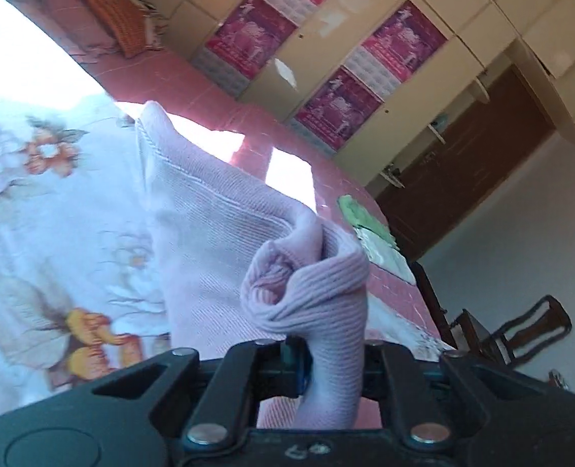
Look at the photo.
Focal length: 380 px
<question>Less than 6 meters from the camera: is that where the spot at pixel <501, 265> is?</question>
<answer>yes</answer>
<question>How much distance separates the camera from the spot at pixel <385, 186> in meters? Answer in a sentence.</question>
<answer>The spot at pixel <385, 186> sits about 3.00 meters away.</answer>
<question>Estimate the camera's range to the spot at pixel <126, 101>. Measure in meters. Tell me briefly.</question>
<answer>Depth: 1.04 meters.</answer>
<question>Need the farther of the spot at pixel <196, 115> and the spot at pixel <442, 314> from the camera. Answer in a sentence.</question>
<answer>It's the spot at pixel <442, 314>.</answer>
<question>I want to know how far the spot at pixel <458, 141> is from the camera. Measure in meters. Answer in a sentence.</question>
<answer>The spot at pixel <458, 141> sits about 2.88 meters away.</answer>
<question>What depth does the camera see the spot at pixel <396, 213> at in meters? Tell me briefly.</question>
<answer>3.22 meters from the camera.</answer>
